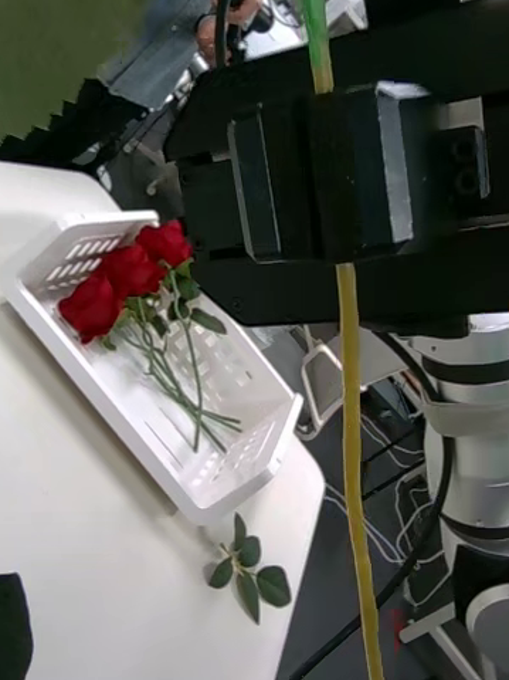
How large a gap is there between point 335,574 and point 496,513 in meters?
2.41

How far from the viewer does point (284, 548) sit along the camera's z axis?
783 millimetres

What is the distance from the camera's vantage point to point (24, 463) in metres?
0.52

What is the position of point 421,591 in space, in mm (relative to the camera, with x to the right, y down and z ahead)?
(865, 1296, 2882)

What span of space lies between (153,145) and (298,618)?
315.8 centimetres

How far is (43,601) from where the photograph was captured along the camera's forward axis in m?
0.45

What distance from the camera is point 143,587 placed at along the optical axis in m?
0.54

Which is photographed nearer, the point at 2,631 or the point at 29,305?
the point at 2,631

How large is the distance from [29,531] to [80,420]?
151 mm

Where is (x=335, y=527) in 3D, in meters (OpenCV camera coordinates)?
(0.408, 0.940, 2.824)

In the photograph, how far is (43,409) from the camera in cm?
57.9

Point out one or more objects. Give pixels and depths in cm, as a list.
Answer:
- deep-red roses [125, 271]: 70.3 cm

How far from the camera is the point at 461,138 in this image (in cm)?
11.4

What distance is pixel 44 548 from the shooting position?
481 millimetres

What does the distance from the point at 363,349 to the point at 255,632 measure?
155.3 centimetres

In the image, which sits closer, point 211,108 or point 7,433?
point 211,108

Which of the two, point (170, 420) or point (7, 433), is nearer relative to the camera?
point (7, 433)

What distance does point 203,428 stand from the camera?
78.4 cm
